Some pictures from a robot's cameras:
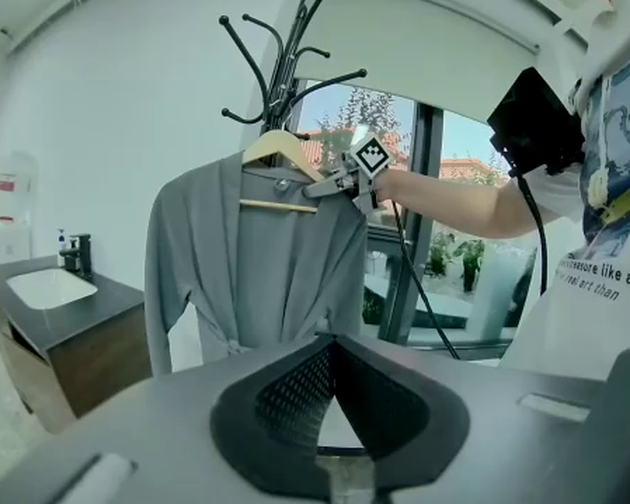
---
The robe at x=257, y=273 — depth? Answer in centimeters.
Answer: 43.8
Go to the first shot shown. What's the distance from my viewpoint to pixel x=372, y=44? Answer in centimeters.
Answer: 69.7
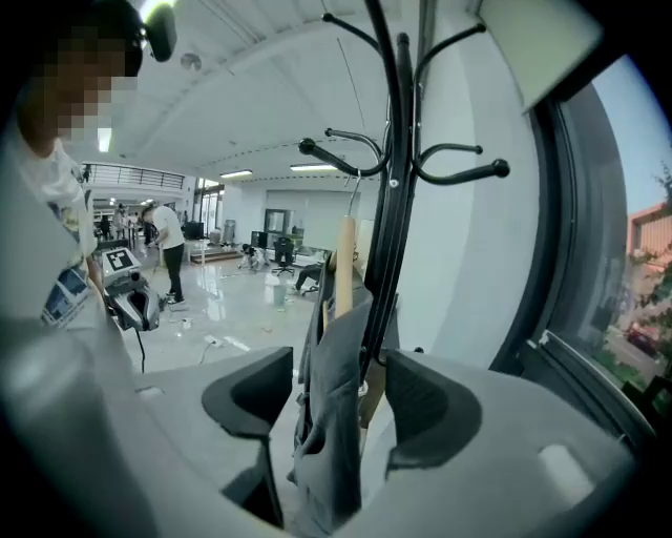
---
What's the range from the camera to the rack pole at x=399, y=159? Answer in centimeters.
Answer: 17.5
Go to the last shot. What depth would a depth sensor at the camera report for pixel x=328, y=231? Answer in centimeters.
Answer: 464.0
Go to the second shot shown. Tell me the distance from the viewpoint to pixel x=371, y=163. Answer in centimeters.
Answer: 302.8
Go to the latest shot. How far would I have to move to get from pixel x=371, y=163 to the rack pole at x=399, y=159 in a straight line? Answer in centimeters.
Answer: 362.5
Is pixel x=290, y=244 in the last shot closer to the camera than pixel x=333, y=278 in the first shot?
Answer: No.
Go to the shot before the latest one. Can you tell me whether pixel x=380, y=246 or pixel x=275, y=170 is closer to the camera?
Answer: pixel x=275, y=170
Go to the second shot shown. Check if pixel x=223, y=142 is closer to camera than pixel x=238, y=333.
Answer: No.
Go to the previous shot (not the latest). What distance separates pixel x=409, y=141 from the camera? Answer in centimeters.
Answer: 88.8
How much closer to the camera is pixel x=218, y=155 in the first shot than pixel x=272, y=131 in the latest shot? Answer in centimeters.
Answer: 142.6
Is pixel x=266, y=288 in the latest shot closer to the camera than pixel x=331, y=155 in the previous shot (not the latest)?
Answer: No.
